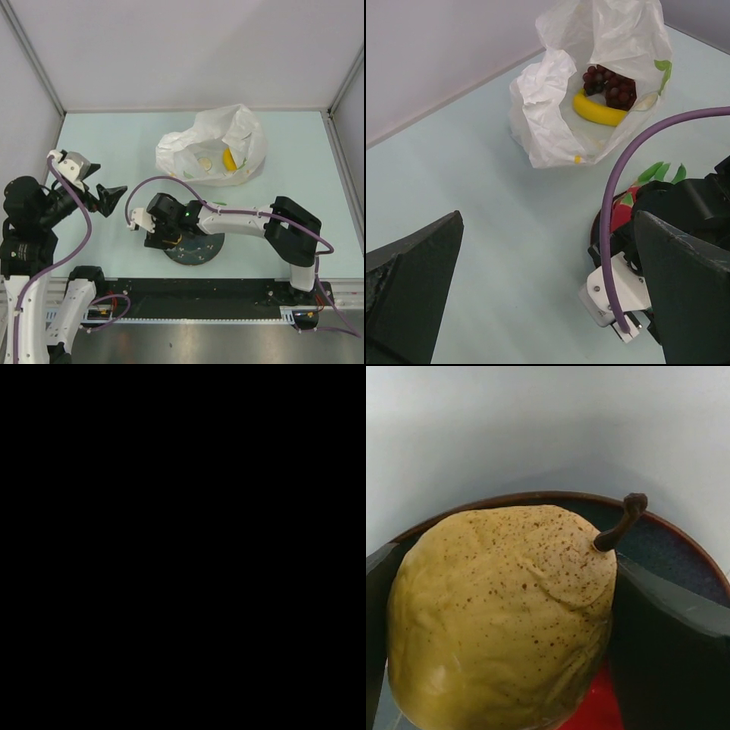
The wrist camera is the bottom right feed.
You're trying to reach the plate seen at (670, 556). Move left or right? For the plate seen at (670, 556), it's right.
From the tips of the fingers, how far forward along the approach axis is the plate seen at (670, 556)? About 7 mm, forward only.
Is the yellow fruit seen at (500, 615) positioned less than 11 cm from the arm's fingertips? yes
